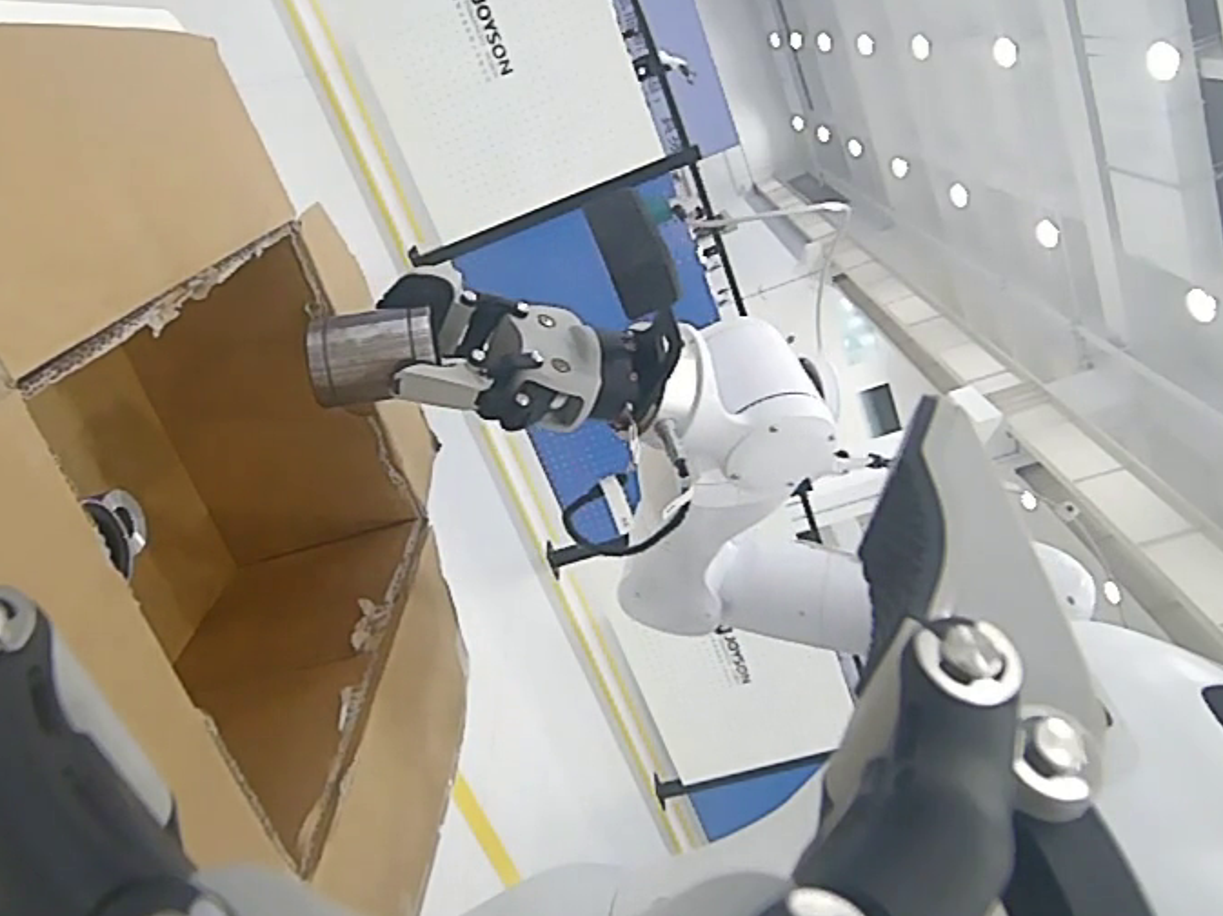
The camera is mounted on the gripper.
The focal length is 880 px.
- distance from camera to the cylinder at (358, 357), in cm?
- Depth: 49.0 cm.
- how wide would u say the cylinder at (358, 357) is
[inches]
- Somewhere near 2.0 in.
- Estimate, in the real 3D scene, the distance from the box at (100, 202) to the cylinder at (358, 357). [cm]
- They're about 17.2 cm apart.
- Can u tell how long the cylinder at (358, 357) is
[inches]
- It's 2.9 in long.
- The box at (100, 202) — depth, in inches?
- About 13.9 in.
